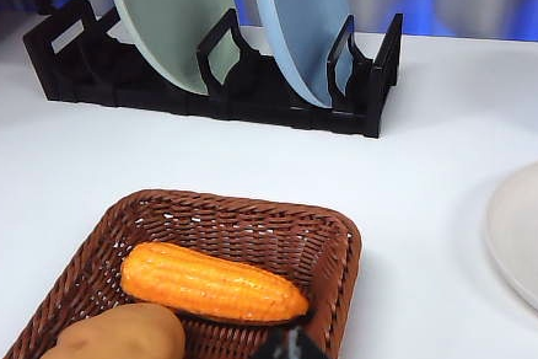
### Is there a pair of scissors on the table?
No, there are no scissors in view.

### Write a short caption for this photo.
A wicker basket of play food sits in front of a rack of pastel plates.

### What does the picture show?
A white table holds a brown woven basket with an orange ear of corn and a tan, potato-like item, with a black rack holding a green and a blue plate behind it and part of a white dish at the right.

### Can u tell how long the orange corn at pixel [210, 285] is
Use inches.
5.3

### Determine whether the orange corn at pixel [210, 285] is narrower than 0.7 inches. Answer yes or no.
No.

